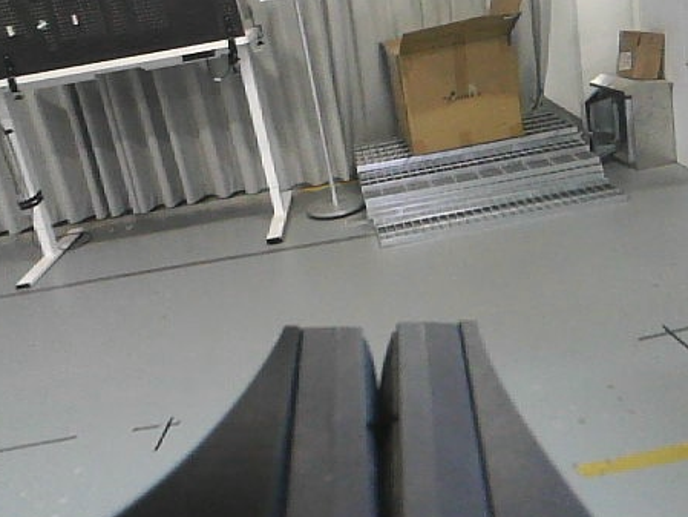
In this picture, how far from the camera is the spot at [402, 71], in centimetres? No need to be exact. 301 cm.
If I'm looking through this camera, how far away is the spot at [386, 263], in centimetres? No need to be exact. The camera is 268 cm from the spot at [386, 263].
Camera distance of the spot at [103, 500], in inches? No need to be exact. Close to 68 in.
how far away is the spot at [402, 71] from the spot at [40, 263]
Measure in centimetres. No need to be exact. Somewhere around 173 cm.
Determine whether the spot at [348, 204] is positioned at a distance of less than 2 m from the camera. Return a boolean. false
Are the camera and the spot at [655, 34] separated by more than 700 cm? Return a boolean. false
